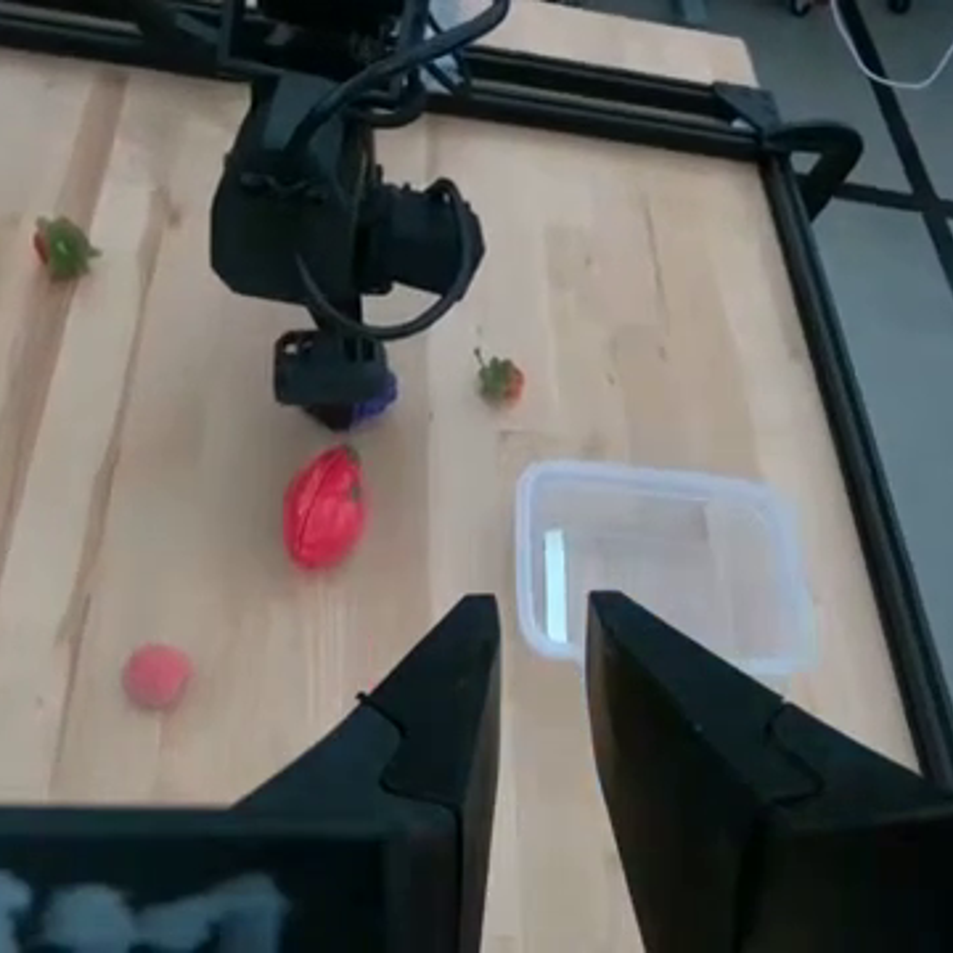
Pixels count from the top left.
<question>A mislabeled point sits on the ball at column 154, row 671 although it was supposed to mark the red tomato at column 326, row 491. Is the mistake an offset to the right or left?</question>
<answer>Left.</answer>
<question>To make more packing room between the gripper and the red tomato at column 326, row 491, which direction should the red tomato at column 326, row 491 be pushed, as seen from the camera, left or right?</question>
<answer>Left.</answer>
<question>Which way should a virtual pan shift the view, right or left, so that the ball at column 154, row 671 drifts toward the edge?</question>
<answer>Right.</answer>
